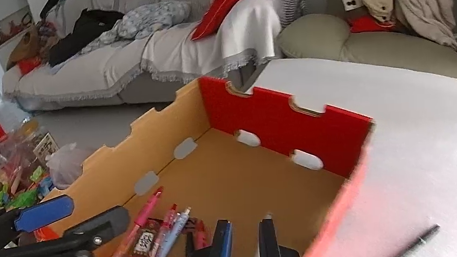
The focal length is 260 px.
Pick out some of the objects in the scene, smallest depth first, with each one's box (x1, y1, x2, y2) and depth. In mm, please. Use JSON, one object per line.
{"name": "clear plastic bag", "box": [47, 143, 94, 190], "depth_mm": 540}
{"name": "red pillow", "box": [351, 14, 395, 33], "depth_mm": 968}

